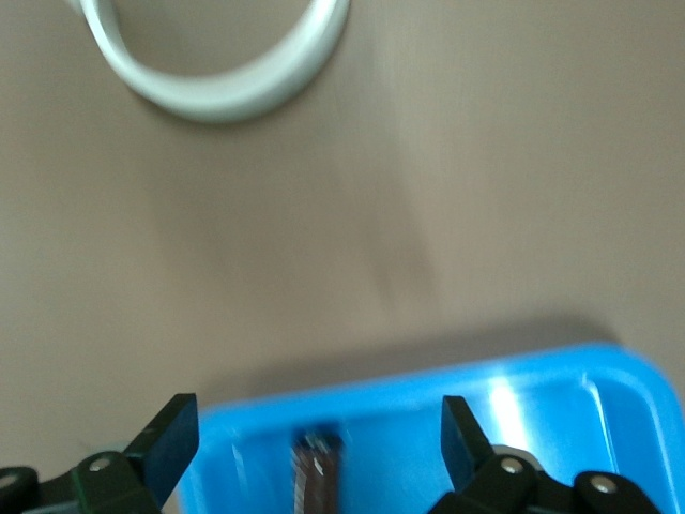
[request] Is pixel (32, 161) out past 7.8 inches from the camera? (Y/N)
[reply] Y
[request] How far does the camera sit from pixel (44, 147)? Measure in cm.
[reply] roughly 27.8 centimeters
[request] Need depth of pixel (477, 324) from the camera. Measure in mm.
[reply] roughly 236 millimeters
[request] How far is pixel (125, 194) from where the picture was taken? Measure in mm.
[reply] roughly 269 millimeters
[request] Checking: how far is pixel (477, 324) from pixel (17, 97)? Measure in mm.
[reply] roughly 337 millimeters
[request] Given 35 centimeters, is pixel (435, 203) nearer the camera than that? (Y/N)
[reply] Y
